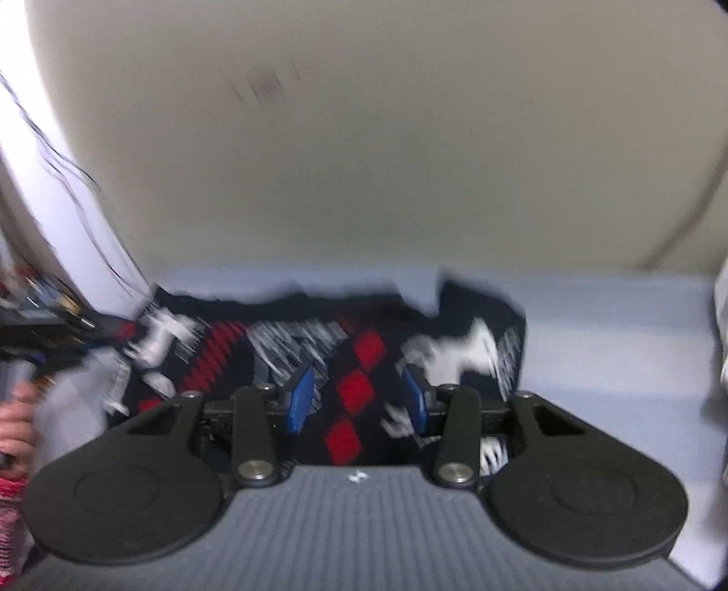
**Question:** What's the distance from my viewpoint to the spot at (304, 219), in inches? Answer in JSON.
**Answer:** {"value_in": 15.2}

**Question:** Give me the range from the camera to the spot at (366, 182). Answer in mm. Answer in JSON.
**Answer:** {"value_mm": 322}

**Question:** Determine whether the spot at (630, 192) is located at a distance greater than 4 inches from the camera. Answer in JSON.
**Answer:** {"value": true}

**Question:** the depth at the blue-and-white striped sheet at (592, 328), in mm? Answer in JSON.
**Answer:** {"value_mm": 195}

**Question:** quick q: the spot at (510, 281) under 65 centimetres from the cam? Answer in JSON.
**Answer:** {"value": true}

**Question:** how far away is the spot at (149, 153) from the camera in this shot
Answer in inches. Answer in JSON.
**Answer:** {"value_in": 16.5}

